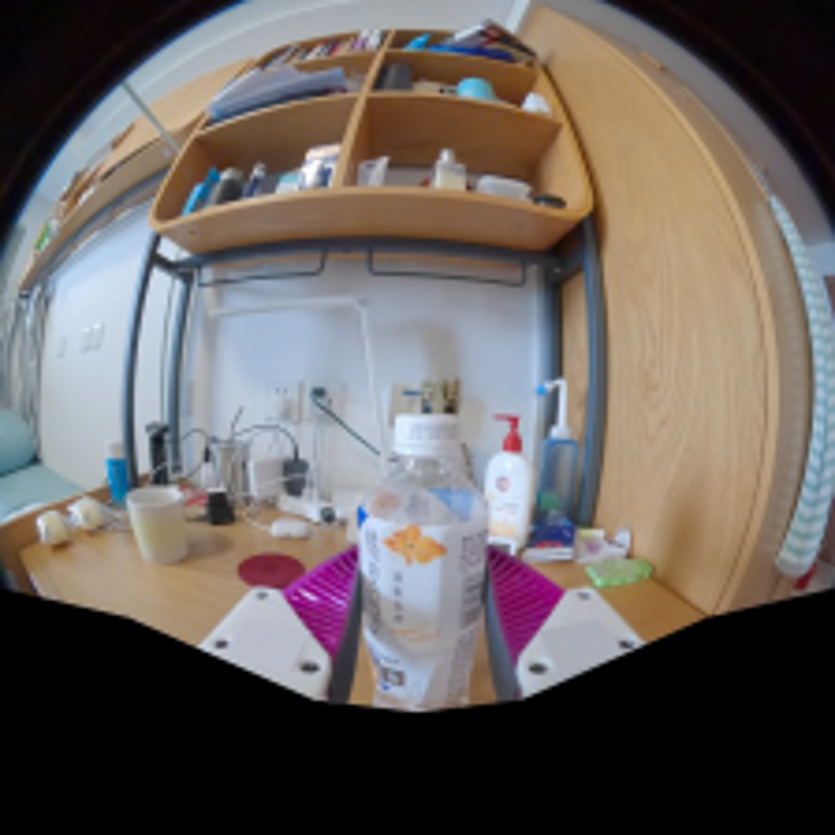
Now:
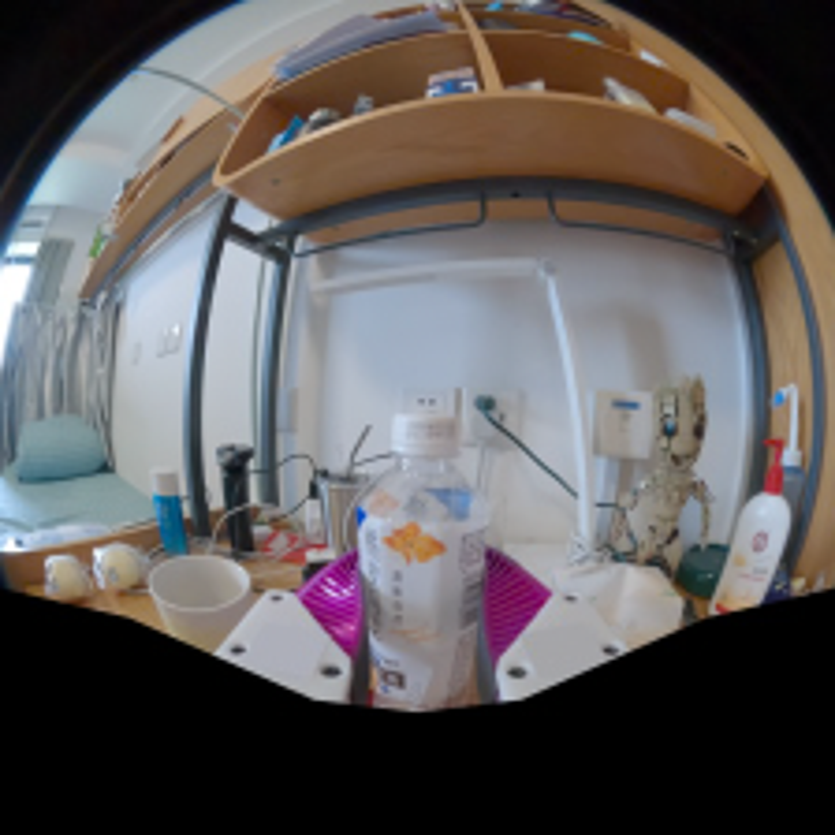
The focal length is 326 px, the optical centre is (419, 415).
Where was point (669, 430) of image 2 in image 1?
[426, 409]
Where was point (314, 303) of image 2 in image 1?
[208, 316]
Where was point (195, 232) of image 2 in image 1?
[118, 238]
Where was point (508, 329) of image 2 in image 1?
[338, 341]
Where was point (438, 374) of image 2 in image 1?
[289, 371]
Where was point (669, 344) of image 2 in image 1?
[458, 351]
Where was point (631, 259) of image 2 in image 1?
[438, 288]
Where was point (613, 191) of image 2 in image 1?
[419, 246]
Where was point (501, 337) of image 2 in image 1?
[332, 346]
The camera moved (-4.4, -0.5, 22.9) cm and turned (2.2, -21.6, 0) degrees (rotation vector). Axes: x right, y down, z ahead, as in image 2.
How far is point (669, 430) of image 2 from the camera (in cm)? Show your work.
Same point in image 1: (426, 409)
Lens distortion: too large to triangulate
Depth ≈ 24.8 cm
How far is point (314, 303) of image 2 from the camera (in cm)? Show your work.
Same point in image 1: (208, 316)
Lens distortion: too large to triangulate
Depth ≈ 55.3 cm
